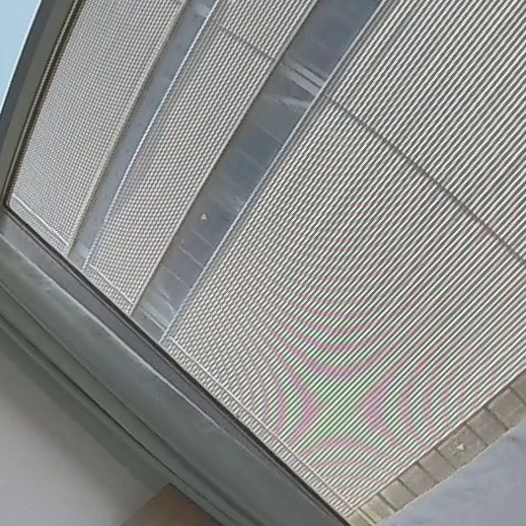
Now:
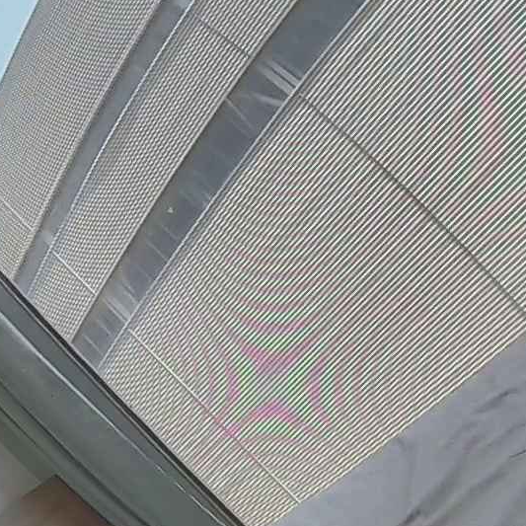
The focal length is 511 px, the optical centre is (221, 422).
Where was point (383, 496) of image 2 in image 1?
[515, 487]
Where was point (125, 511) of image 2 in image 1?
[242, 515]
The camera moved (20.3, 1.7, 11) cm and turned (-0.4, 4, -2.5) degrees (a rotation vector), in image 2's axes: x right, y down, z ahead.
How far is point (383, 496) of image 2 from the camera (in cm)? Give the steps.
In image 1: (515, 487)
Lens distortion: too large to triangulate
Depth ~ 70.8 cm
